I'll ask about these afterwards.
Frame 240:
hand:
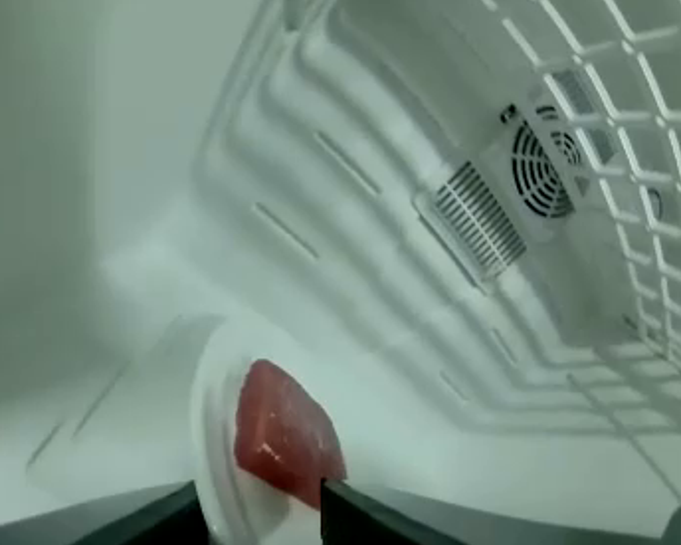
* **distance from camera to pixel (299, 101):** 0.178m
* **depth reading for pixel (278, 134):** 0.182m
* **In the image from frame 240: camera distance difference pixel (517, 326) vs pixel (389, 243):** 0.039m
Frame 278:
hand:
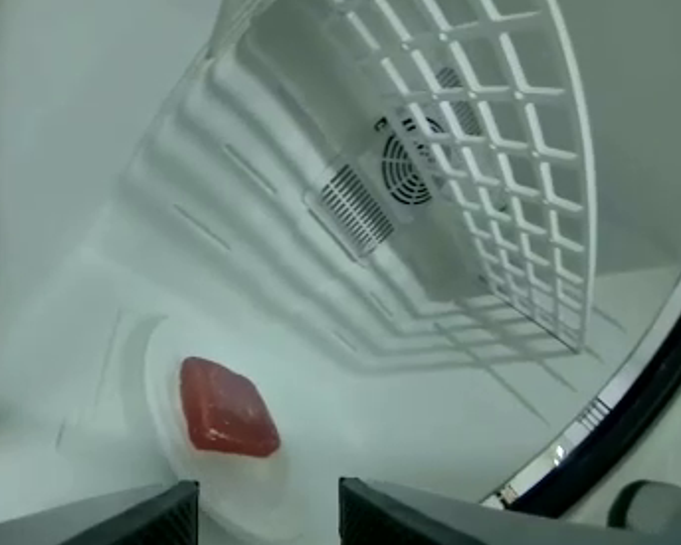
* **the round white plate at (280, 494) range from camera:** 0.160m
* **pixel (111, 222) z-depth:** 0.182m
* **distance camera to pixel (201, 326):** 0.247m
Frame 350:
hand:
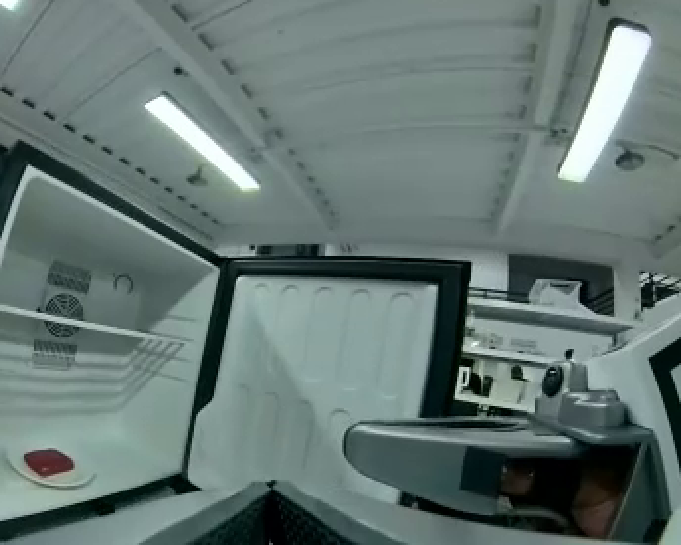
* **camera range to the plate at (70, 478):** 0.260m
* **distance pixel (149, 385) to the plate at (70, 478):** 0.254m
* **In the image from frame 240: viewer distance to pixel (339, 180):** 0.198m
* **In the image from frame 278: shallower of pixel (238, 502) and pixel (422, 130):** Pixel (238, 502)
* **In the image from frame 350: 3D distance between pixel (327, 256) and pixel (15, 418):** 0.617m
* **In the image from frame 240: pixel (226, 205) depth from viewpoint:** 0.189m
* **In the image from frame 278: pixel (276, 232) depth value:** 0.256m
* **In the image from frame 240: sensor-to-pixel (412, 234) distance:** 0.218m
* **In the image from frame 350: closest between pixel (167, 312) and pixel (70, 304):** Pixel (70, 304)
